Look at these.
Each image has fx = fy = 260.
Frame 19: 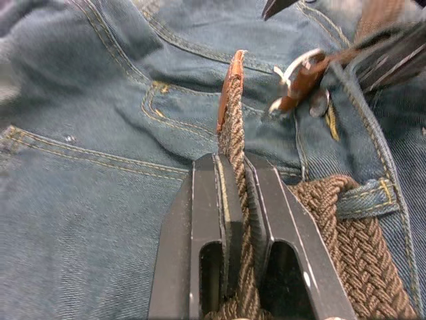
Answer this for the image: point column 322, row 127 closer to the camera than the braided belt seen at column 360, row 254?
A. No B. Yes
A
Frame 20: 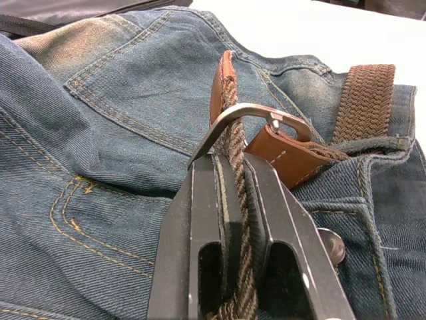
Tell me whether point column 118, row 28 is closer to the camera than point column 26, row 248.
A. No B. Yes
A
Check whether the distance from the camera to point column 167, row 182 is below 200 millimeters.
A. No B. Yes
B
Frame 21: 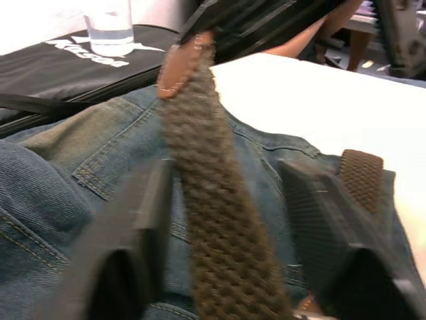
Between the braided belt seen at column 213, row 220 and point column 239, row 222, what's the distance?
9 millimeters.
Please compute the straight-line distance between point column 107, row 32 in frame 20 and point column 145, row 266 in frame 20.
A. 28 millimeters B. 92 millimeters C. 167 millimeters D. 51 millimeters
C
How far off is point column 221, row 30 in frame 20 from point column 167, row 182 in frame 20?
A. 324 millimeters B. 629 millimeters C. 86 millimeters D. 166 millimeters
D
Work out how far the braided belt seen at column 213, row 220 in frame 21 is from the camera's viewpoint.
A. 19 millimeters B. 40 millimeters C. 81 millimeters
C
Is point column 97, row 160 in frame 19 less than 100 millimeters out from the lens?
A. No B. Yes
A
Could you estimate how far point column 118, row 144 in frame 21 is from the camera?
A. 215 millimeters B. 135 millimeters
A
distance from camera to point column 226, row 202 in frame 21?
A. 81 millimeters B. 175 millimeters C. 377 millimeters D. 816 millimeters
A
